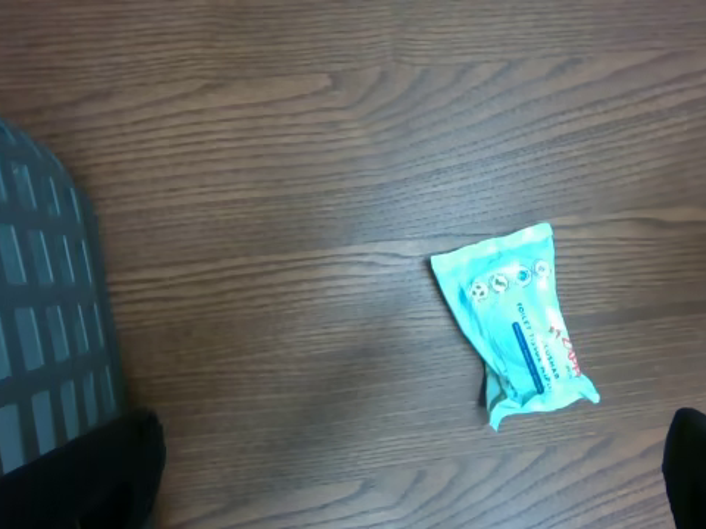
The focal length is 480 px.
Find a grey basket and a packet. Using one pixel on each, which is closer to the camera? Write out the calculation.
Grey basket: at (27, 359), depth ≈ 20.2 cm
Packet: at (494, 274), depth ≈ 32.6 cm
Comparison: 20.2 < 32.6
Answer: grey basket
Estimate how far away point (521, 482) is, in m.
0.34
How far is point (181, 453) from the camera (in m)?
0.32
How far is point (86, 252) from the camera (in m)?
0.29
